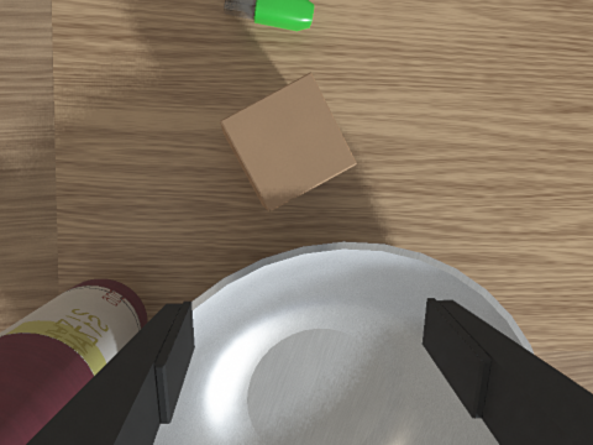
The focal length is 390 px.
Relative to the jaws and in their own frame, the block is 0.2 cm to the left, 4.2 cm up and 7.6 cm forward.
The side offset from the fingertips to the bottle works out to 8.2 cm to the left.
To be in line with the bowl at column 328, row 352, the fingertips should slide 2.2 cm to the right.
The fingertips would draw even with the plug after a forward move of 11.6 cm.
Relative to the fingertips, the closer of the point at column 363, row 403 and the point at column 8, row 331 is the point at column 8, row 331.
